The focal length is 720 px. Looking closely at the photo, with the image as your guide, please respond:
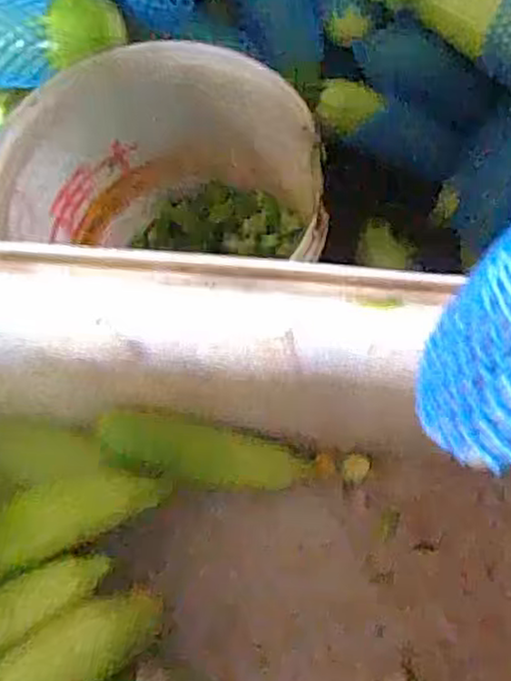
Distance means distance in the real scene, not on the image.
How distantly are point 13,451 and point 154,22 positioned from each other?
41.1 cm

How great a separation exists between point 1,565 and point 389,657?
358 millimetres

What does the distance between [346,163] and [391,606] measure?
0.43m

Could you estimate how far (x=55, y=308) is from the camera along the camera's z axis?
452mm

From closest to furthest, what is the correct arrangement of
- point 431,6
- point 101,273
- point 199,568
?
1. point 101,273
2. point 431,6
3. point 199,568

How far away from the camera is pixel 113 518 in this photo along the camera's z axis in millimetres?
650

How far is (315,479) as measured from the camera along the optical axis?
2.341 ft

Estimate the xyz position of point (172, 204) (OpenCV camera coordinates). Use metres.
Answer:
(-0.079, -0.135, 0.713)

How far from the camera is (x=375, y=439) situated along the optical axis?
28.01 inches

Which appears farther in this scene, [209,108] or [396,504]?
[396,504]

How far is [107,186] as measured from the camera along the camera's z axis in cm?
68.2

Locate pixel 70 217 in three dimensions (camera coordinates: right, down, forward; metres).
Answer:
(-0.168, -0.115, 0.676)

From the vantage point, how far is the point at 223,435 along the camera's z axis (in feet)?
2.35

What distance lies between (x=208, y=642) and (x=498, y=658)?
26.8cm

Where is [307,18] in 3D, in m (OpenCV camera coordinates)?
(0.048, -0.294, 0.639)

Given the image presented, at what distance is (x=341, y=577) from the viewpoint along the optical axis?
0.69 metres

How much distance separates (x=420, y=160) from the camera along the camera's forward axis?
2.254 ft

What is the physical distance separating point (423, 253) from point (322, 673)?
1.349 feet

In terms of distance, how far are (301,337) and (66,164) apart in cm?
33.6

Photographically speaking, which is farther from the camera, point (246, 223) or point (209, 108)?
point (246, 223)

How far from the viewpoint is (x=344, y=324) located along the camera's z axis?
417 mm

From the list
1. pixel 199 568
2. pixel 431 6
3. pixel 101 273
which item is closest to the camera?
pixel 101 273

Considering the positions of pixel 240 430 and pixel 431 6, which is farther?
pixel 240 430
